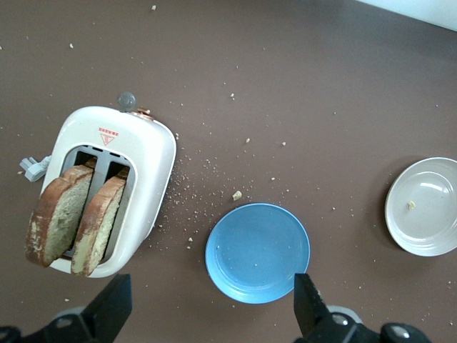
1. Which side edge, right or left, would the toaster leave the frame through if it took the longest horizontal path out?
right
2. To hold on to the toaster for as long as possible while panning, which way should the camera go, left or right?
left
